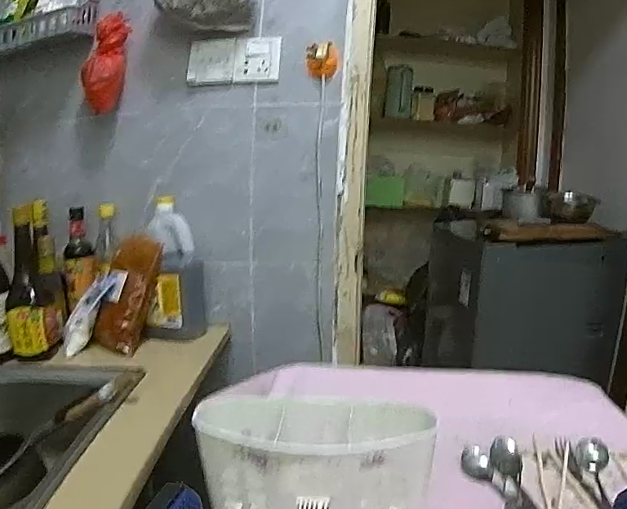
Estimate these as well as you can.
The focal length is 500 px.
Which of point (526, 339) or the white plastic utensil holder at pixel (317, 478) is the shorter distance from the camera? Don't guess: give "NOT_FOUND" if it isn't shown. The white plastic utensil holder at pixel (317, 478).
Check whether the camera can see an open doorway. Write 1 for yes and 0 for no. 1
